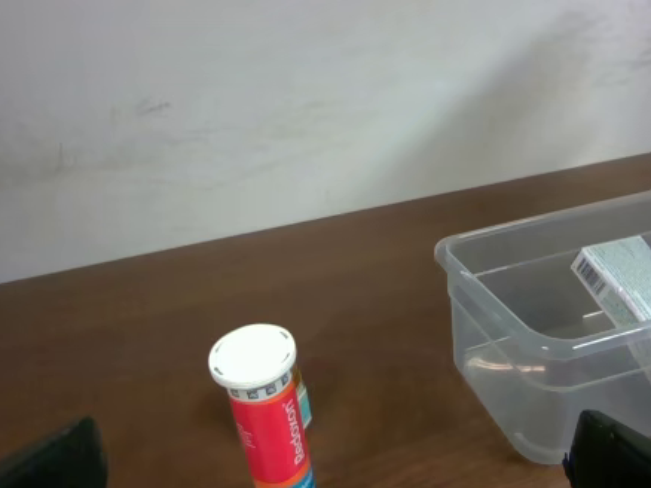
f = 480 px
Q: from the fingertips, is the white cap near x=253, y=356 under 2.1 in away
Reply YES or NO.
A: NO
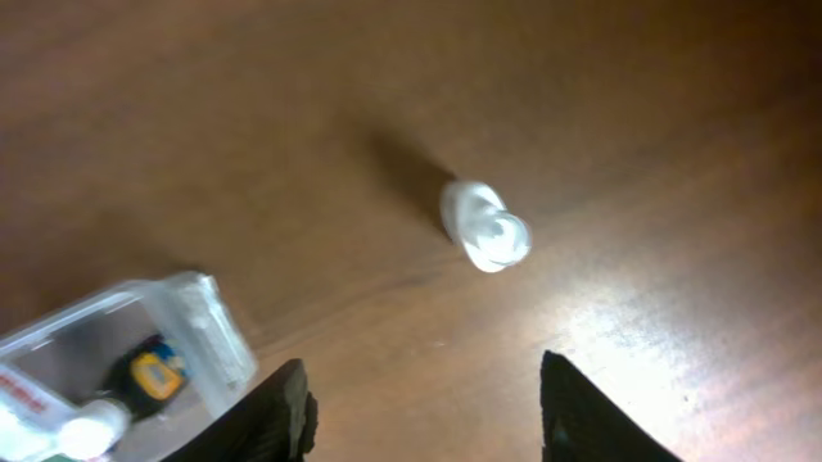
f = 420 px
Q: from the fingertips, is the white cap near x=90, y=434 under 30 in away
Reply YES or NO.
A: YES
